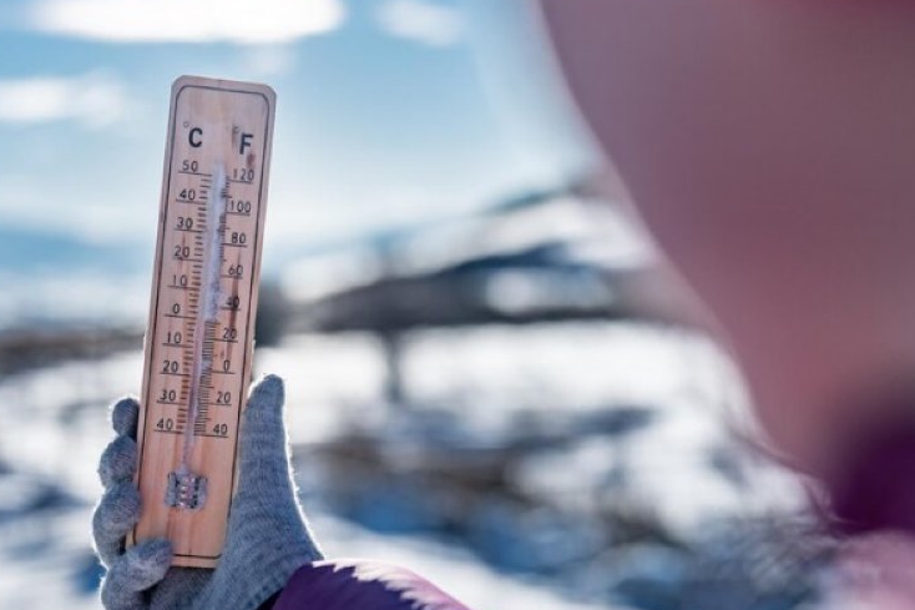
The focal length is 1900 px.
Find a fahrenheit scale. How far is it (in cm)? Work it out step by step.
Position in the image: (203, 313)
Endpoints: (177, 564), (222, 81)
Span in the image = √((222 - 177)² + (564 - 81)²) = 485 px
Real span ≈ 19.9 cm
Depth = focal length · real span / span in the image = 1900 · 19.9 / 485 = 78.0 cm
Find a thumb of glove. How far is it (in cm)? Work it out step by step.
Position in the image: (264, 445)
Endpoints: (263, 502), (267, 376)
Span in the image = √((267 - 263)² + (502 - 376)²) = 126 px
Real span ≈ 5.2 cm
Depth = focal length · real span / span in the image = 1900 · 5.2 / 126 = 78.4 cm
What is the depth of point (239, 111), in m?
0.798
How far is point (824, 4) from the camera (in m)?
0.432
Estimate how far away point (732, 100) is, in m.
0.442
